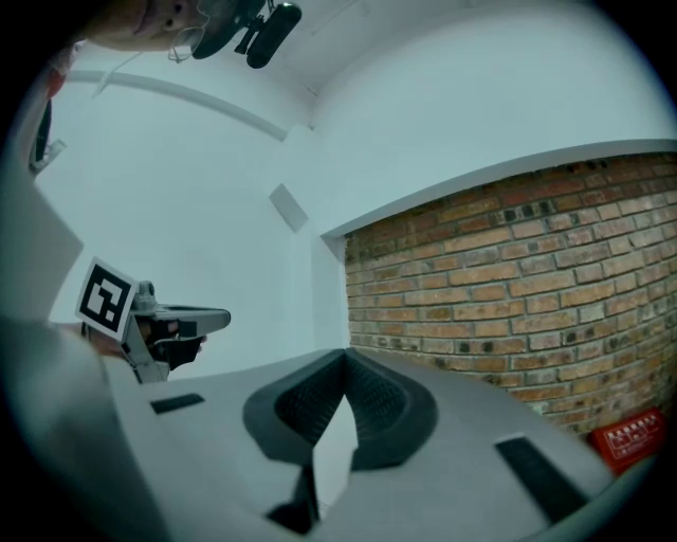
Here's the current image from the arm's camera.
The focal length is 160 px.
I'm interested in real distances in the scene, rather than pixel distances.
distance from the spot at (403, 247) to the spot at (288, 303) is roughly 57.5 centimeters
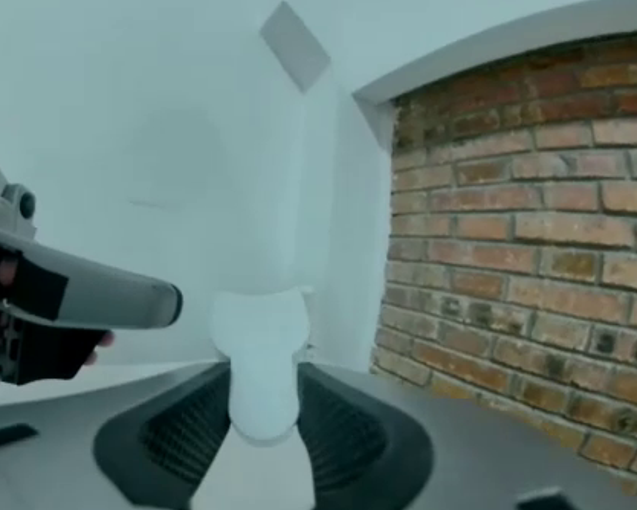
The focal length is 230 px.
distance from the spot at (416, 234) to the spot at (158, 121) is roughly 65.6 centimeters
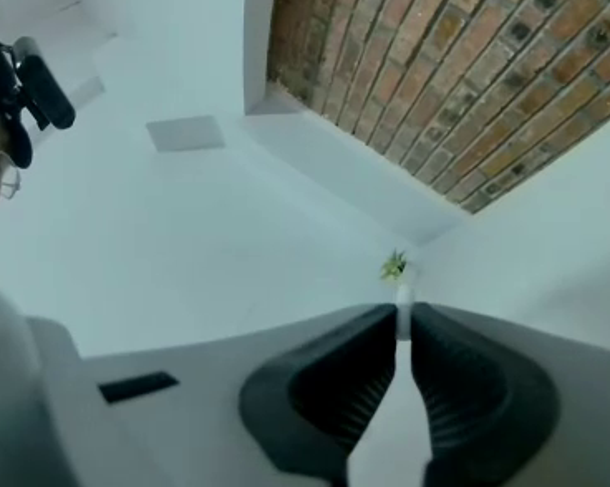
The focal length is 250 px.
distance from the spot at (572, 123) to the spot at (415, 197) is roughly 47.6 centimeters
